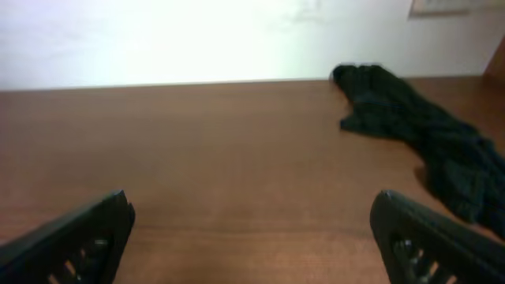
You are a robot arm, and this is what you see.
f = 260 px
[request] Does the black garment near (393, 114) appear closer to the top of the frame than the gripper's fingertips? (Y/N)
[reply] Y.
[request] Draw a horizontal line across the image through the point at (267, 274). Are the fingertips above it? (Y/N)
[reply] Y.
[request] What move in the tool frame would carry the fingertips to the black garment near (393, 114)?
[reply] 24.1 centimetres right, 6.8 centimetres down, 34.3 centimetres forward.
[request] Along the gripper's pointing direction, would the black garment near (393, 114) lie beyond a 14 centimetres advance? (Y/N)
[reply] Y
